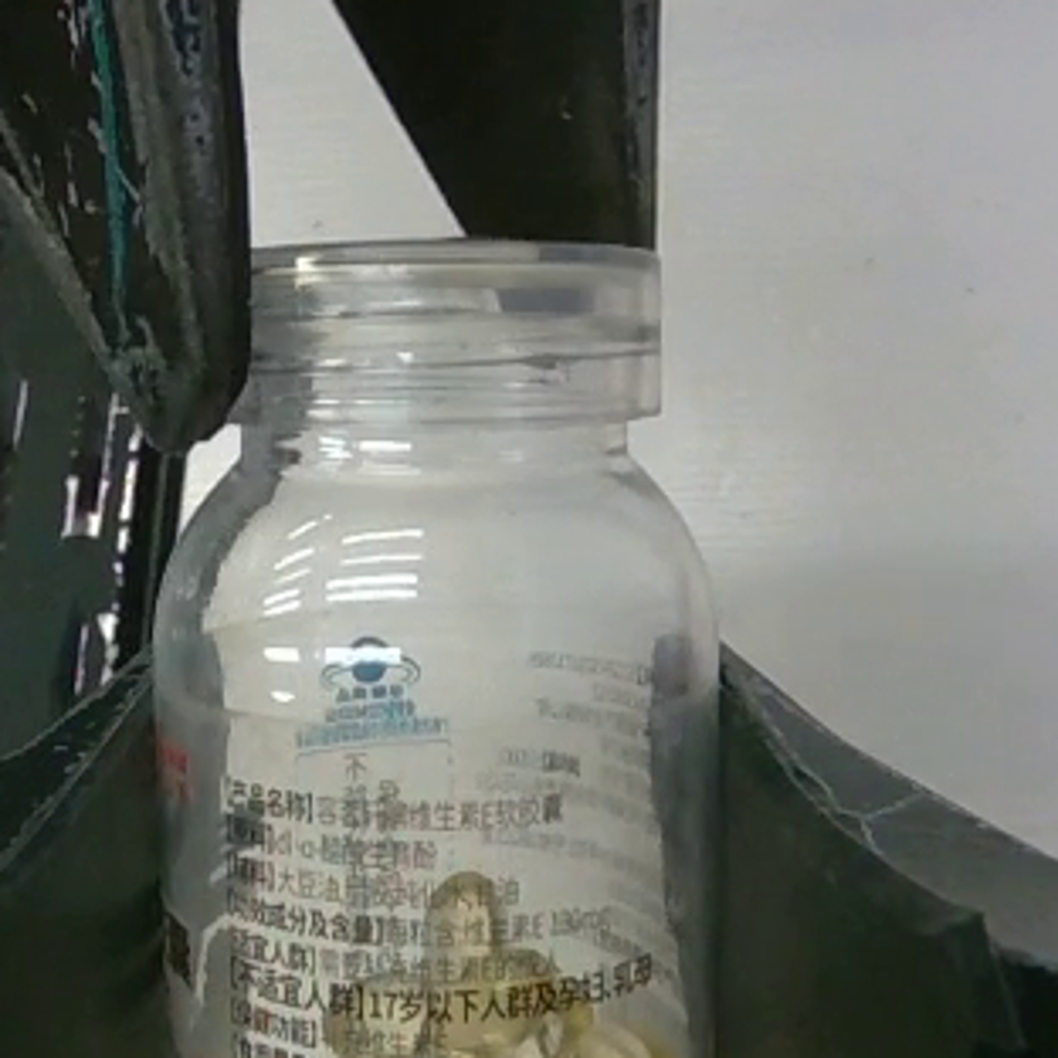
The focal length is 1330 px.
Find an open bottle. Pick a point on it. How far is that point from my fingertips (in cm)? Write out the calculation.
Where the fingertips would meet: pixel (444, 659), depth ≈ 14.9 cm
Open bottle: pixel (445, 544), depth ≈ 9.9 cm
Ahead = object depth - fingertip depth = 9.9 - 14.9 = -5.0 cm
Right of the fingertips ≈ 0.1 cm
Down from the fingertips ≈ -1.4 cm
Total distance = √(ahead² + right² + down²) = √((-5.0)² + 0.1² + (-1.4)²) = 5.2 cm
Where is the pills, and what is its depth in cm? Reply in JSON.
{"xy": [462, 1039], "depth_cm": 9.7}
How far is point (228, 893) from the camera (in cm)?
10.2
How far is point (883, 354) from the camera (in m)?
0.350
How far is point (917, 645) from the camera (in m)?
0.327
